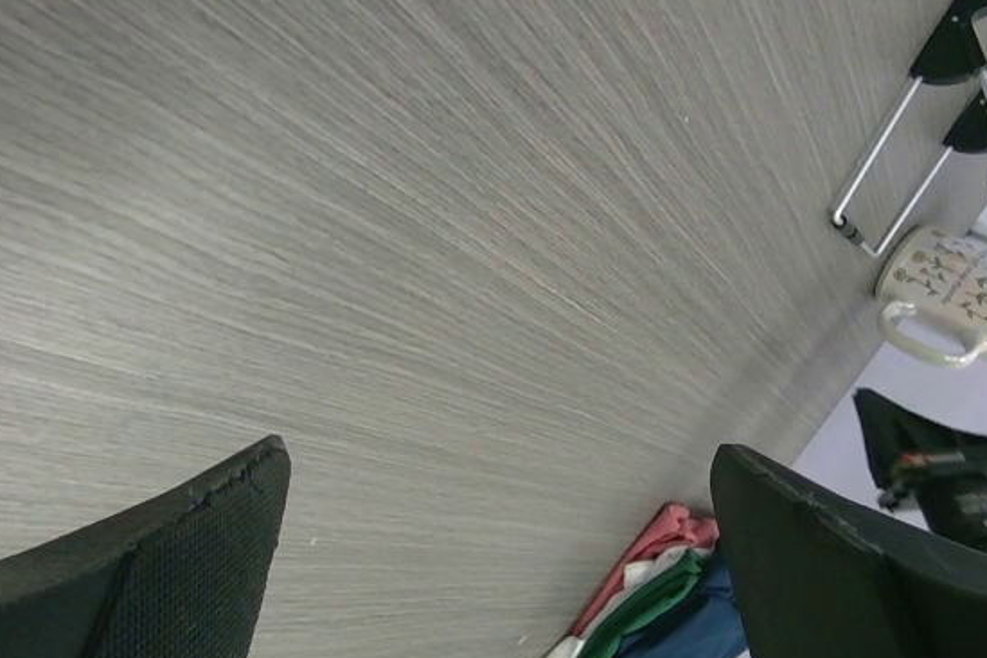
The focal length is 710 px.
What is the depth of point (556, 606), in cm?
56.3
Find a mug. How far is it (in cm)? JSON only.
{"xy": [969, 292], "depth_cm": 60.3}
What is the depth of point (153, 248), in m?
0.204
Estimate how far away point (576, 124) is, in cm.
29.2
